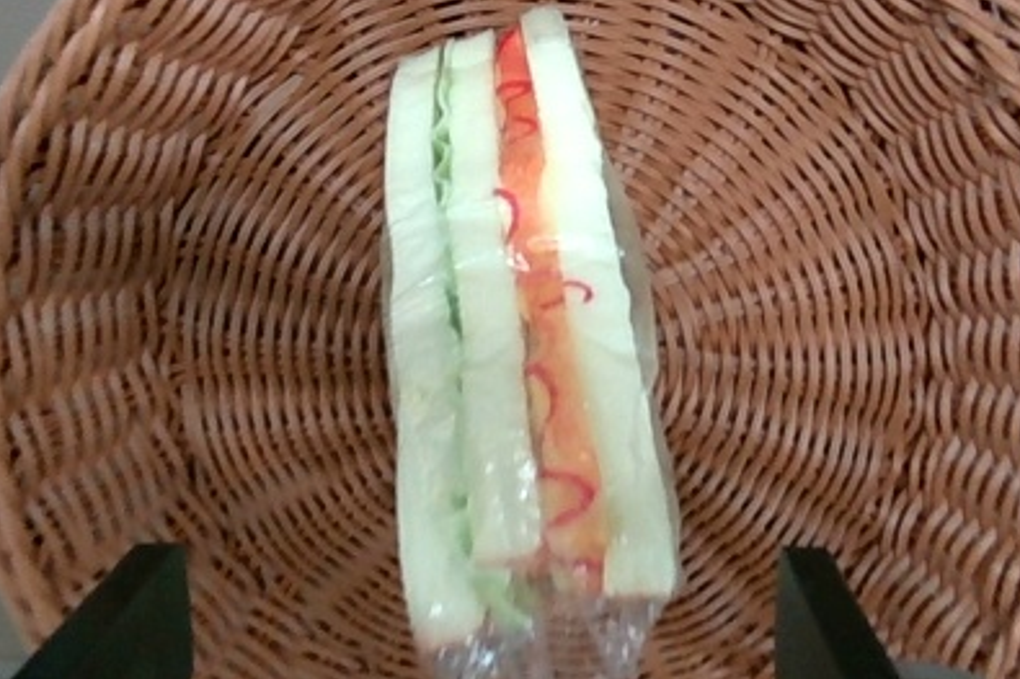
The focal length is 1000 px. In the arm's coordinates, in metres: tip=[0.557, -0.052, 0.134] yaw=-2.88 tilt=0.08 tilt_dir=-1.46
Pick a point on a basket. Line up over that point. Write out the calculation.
Basket: pixel (853, 132)
Where the gripper would land: (493, 542)
Gap right in the image ≈ 0.096 m
Gap up in the image ≈ 0.071 m
Image right, in the arm's axes = (cos(yaw), sin(yaw)) = (cos(-2.88), sin(-2.88)) = (-0.966, -0.259)
Image up, in the arm's axes = (-sin(yaw), cos(yaw)) = (0.259, -0.966)
Move = gap right × image right + gap up × image up = 0.096 × (-0.966, -0.259) + 0.071 × (0.259, -0.966) = (-0.074, -0.093) m
Target = tip + move = (0.557, -0.052) + (-0.074, -0.093) = (0.483, -0.145) m
Distance to move = √((-0.074)² + (-0.093)²) = 0.119 m
Lined up already (within 0.02 m)? 0.119 ≥ 0.02, so no
